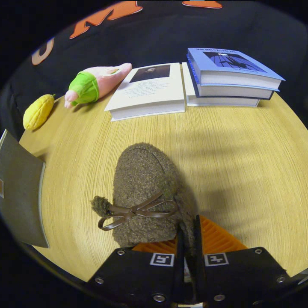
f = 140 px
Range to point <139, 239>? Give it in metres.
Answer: 0.09 m
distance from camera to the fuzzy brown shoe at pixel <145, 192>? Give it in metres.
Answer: 0.13 m
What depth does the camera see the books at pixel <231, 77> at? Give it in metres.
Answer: 0.18 m
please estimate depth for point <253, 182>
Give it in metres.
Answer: 0.16 m
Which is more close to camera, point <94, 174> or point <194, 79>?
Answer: point <94, 174>
